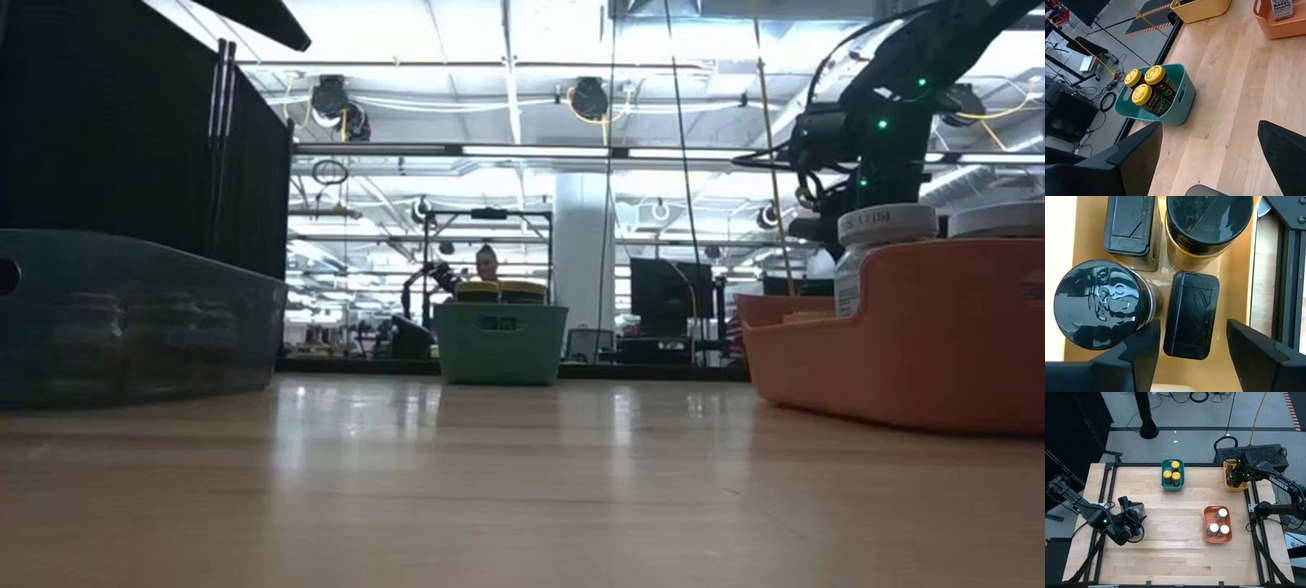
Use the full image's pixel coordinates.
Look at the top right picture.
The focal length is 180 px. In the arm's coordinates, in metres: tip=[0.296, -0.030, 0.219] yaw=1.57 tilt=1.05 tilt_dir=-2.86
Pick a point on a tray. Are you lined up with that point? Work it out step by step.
Tray: at (1179, 106)
Going straight down, the gripper lands at: (1262, 189)
Error right in the image ~ -0.130 m
Error up in the image ~ 0.168 m
Image right, in the arm's axes = (cos(yaw), sin(yaw)) = (cos(1.57), sin(1.57)) = (0.001, 1.000)
Image up, in the arm's axes = (-sin(yaw), cos(yaw)) = (-1.000, 0.001)
Move = error right * image right + error up * image up = -0.130 * (0.001, 1.000) + 0.168 * (-1.000, 0.001) = (-0.168, -0.130) m
New position = tip + move = (0.296, -0.030) + (-0.168, -0.130) = (0.128, -0.160) m
Distance to move = sqrt((-0.168)**2 + (-0.130)**2) = 0.212 m
Lined up (within 0.02 m)? 0.212 >= 0.02, so no
